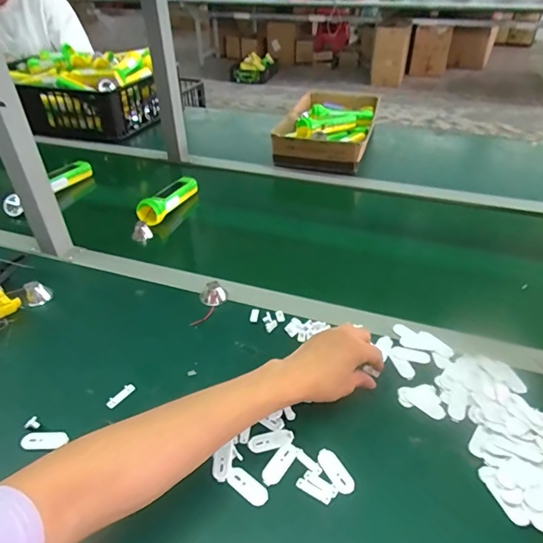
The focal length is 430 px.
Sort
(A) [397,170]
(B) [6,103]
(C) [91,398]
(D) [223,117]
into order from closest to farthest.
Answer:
1. (C) [91,398]
2. (B) [6,103]
3. (A) [397,170]
4. (D) [223,117]

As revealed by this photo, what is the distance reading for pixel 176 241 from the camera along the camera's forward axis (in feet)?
4.309

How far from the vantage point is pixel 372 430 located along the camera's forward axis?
1.620ft

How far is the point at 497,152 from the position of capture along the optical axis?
1233 mm

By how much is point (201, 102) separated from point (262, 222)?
146.6 centimetres

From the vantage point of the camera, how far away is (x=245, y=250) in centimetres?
124.0

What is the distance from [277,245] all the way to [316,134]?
31.0 centimetres

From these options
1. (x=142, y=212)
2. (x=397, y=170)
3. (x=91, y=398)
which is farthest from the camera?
(x=397, y=170)

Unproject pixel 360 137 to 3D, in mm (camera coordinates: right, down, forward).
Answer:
(245, -369, 1172)

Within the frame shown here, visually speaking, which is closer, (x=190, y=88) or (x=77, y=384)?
(x=77, y=384)

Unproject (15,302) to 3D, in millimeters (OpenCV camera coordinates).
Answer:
(-393, 47, 656)

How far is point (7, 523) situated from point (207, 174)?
101.2 cm

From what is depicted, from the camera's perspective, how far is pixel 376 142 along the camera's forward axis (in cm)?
138.5

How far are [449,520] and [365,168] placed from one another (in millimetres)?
1070

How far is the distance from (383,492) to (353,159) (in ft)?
2.573

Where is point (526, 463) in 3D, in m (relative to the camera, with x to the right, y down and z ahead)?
(0.266, 0.201, 0.447)

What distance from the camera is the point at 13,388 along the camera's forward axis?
0.556m

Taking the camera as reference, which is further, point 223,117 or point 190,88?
point 190,88

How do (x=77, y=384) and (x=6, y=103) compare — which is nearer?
(x=77, y=384)

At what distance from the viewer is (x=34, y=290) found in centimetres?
69.2

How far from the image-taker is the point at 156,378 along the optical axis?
1.835 feet

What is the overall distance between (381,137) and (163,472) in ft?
4.097

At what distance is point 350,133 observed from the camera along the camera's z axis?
1194 millimetres
